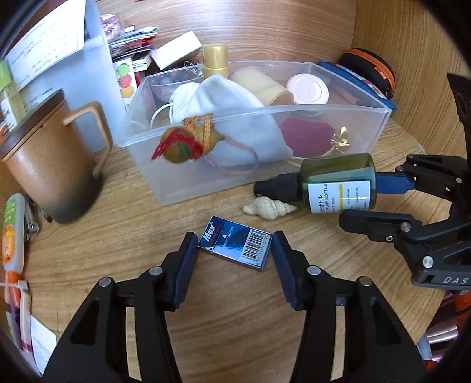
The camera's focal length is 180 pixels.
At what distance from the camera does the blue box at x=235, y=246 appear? Approx. 0.12 meters.
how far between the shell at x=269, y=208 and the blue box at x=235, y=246 Approx. 0.04 meters.
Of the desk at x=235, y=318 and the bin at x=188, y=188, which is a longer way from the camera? The bin.
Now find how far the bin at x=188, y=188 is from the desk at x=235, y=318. Approx. 0.10 meters.
